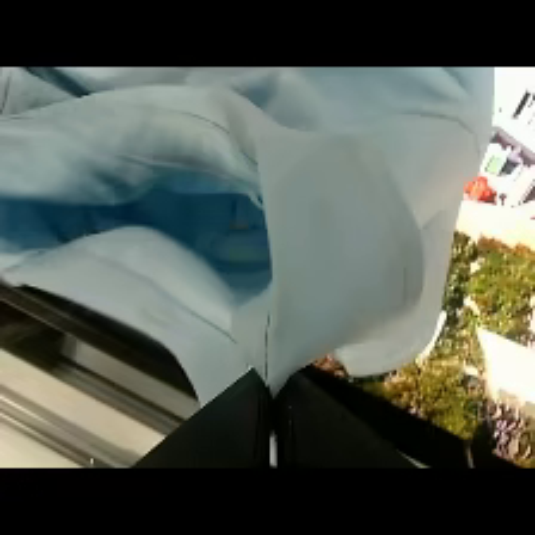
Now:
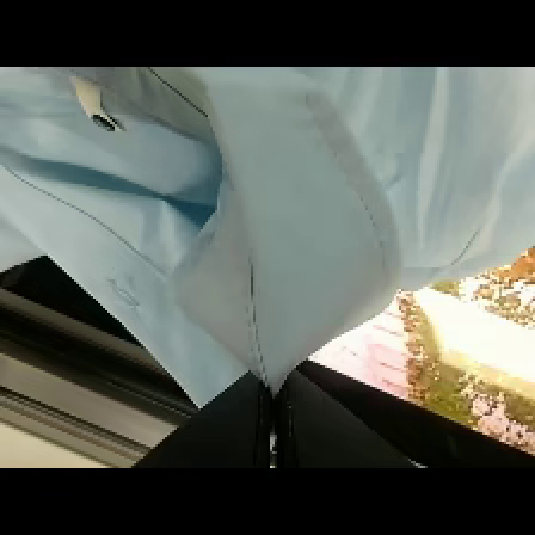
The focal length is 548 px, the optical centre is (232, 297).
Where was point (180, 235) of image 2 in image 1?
[187, 263]
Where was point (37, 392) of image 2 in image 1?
[93, 375]
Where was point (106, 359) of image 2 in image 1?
[141, 353]
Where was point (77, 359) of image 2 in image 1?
[122, 352]
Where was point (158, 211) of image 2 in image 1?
[174, 247]
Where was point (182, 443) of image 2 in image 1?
on the gripper
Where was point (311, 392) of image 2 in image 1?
on the gripper
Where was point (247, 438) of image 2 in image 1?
on the gripper
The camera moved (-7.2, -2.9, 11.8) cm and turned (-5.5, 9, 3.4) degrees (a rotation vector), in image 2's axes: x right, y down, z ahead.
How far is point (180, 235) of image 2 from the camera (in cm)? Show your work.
In image 1: (187, 263)
Lens distortion: small
Without the rotation = (187, 263) rotated by (5.5, -9, -3.4) degrees = (94, 213)
Shift in x = 94 − 180 = -86 px
Pixels from centre = 94 − 232 = -138 px
Depth = (focal length × move right − pixels from centre × move ahead) / shift = (548 × (-7.2) − (-138) × 11.8) / (-86) = (-3945.6 − (-1628.4)) / (-86) = -2317.2 / (-86) = 26.9 cm
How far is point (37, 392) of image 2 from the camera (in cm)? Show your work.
In image 1: (93, 375)
Lens distortion: small
Without the rotation = (93, 375) rotated by (5.5, -9, -3.4) degrees = (2, 336)
Shift in y = 336 − 392 = -56 px
Pixels from centre = 336 − 297 = 39 px
Depth = (focal length × move down − pixels from centre × move ahead) / shift = (548 × (-2.9) − 39 × 11.8) / (-56) = (-1589.2 − 460.2) / (-56) = -2049.4 / (-56) = 36.6 cm
